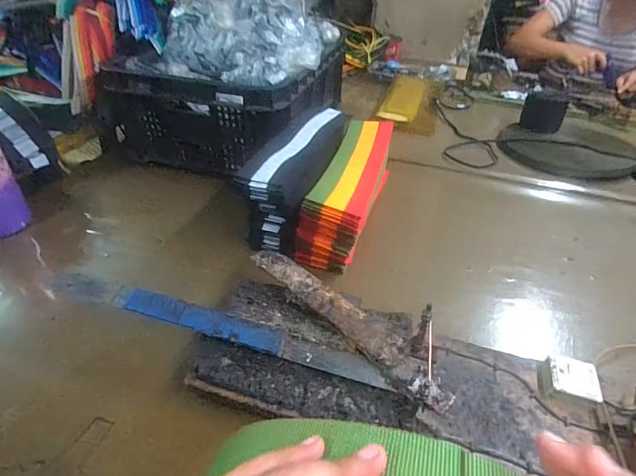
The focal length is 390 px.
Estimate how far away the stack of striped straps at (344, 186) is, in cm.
65.2
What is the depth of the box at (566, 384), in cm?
41.9
